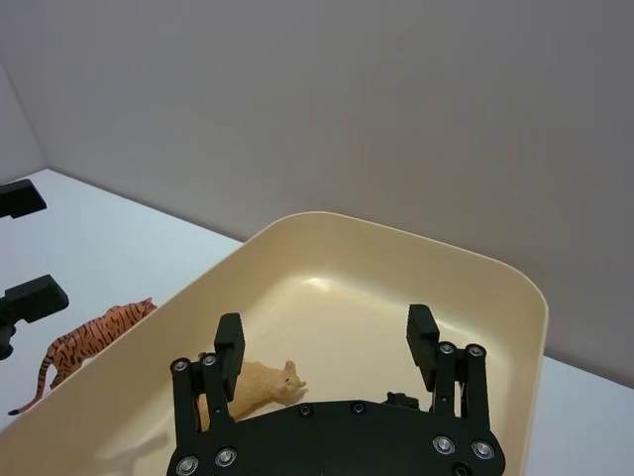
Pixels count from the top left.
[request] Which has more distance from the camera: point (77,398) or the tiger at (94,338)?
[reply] the tiger at (94,338)
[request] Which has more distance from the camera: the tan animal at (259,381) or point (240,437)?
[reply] the tan animal at (259,381)
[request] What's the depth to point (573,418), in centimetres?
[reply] around 29.5 cm
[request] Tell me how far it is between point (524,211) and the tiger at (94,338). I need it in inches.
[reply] around 14.5 in
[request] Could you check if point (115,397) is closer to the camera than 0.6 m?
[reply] yep
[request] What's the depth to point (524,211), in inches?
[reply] around 11.8 in
